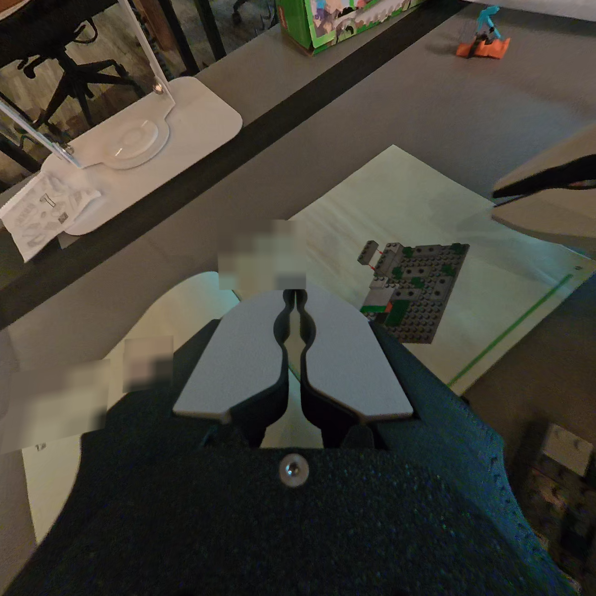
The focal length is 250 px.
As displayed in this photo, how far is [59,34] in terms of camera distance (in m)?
0.955

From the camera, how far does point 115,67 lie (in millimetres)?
1780

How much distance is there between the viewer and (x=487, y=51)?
0.252 metres

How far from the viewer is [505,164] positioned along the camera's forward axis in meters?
0.206

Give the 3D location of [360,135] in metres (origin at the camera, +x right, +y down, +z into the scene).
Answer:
(0.061, -0.160, 0.246)

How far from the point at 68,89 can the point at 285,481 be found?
8.150 ft

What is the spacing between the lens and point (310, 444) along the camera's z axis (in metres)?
0.146

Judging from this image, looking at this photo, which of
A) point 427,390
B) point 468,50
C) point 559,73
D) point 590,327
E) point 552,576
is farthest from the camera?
point 468,50

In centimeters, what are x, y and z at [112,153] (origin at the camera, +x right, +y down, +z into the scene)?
(-21.2, -16.5, 28.5)

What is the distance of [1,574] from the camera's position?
0.156m

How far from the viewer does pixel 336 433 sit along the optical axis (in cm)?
7.2

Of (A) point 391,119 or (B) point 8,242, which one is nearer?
(A) point 391,119

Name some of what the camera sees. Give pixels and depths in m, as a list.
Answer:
- green lego box (338,22): 0.291 m
- open instruction booklet (419,206): 0.203 m
- leaflet (42,216): 0.270 m

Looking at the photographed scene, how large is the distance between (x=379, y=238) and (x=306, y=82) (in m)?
0.231

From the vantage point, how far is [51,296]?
235mm

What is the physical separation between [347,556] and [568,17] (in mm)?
482

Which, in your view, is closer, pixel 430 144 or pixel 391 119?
pixel 430 144

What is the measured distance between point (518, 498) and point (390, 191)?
21.2 cm
